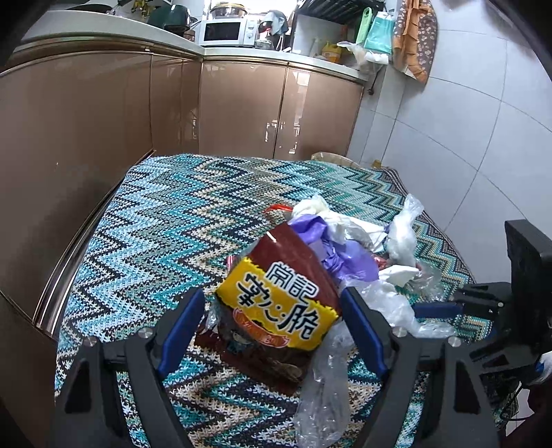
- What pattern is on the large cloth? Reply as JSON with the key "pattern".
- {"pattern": "zigzag"}
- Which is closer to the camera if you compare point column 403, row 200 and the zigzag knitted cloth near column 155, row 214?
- In the comparison between point column 403, row 200 and the zigzag knitted cloth near column 155, row 214, the closer to the camera is the zigzag knitted cloth near column 155, row 214.
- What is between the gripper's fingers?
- a shiny brown and yellow packet
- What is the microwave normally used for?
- heating food
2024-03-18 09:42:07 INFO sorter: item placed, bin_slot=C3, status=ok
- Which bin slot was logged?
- The logged bin slot is C3.
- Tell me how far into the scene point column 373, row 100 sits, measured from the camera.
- Point column 373, row 100 lies at roughly 87.0 centimetres from the camera.
